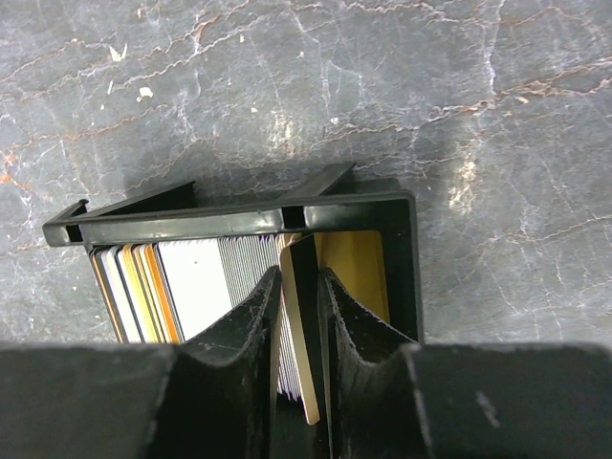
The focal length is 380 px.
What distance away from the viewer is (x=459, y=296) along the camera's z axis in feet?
0.614

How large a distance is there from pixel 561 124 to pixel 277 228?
0.126 m

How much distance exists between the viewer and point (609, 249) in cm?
16.1

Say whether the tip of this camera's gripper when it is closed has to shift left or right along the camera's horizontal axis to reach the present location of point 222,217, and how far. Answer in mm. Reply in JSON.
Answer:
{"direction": "left", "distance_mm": 25}

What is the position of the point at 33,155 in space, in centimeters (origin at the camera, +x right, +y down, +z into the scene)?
(-17.5, -4.9, 24.0)

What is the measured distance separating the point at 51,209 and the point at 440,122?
0.249m

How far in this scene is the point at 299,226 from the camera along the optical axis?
0.117 metres

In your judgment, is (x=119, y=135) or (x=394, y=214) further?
(x=119, y=135)

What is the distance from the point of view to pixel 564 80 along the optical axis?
0.147 metres

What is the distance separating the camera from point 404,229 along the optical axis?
105 millimetres

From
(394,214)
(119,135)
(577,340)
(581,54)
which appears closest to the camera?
(394,214)

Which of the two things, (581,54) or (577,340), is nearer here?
(581,54)

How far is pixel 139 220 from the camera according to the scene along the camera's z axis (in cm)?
13.8

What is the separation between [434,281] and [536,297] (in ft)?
0.154

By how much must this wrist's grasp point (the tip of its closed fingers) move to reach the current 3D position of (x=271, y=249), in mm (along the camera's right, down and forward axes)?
(-11, -10, -3)

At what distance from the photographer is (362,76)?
0.168 meters

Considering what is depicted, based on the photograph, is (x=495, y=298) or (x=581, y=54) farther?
(x=495, y=298)

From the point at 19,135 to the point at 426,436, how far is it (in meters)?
0.294

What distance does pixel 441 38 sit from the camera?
6.08 inches

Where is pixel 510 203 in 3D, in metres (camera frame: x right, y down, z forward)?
(0.092, -0.012, 0.167)

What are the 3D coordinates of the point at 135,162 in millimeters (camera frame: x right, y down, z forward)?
(-99, -40, 218)

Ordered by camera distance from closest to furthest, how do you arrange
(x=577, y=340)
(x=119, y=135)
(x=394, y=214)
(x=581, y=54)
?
(x=394, y=214) → (x=581, y=54) → (x=577, y=340) → (x=119, y=135)

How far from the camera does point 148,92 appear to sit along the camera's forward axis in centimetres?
20.2

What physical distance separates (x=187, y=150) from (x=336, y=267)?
111mm

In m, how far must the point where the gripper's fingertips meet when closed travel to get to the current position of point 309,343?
0.029

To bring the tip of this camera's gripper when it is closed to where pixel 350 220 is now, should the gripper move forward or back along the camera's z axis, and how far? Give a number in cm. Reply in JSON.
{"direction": "back", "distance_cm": 4.0}

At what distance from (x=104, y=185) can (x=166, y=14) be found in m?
0.107
